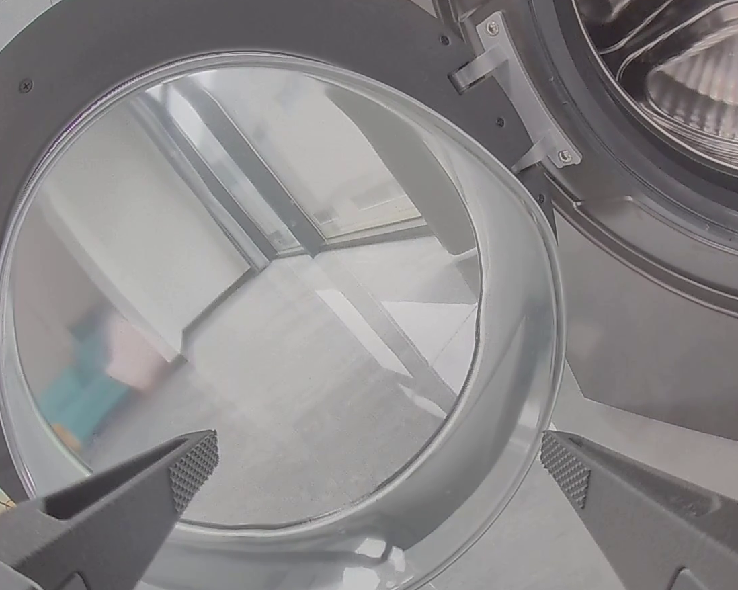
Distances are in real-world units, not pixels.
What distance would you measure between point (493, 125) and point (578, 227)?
131 millimetres

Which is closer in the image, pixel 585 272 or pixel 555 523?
pixel 585 272

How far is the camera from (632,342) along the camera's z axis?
1.046 ft

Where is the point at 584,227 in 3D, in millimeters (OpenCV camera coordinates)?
(188, -56, 270)

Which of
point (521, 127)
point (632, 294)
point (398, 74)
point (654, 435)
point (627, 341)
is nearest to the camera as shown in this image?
point (398, 74)

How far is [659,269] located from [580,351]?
0.191 meters

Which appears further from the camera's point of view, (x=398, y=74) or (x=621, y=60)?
(x=621, y=60)

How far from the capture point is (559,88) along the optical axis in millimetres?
189

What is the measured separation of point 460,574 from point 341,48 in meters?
0.608

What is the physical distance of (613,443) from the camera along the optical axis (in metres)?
0.417

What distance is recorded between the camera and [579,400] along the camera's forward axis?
19.81 inches

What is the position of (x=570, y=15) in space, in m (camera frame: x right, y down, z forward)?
(0.129, -0.176, 0.160)

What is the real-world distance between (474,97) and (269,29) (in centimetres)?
13.6

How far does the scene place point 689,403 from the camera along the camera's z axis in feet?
1.010

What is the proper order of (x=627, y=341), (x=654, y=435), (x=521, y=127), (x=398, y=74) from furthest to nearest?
(x=654, y=435) → (x=627, y=341) → (x=521, y=127) → (x=398, y=74)

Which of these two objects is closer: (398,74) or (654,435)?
(398,74)

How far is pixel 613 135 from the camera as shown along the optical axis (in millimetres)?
193

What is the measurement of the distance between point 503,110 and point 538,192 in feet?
0.216

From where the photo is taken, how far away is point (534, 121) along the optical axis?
22.4 centimetres

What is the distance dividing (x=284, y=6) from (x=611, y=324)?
1.312ft

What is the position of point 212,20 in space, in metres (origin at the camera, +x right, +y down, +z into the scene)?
(-0.079, -0.133, 0.133)

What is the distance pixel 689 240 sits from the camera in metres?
0.198

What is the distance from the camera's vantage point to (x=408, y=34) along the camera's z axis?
0.181 meters
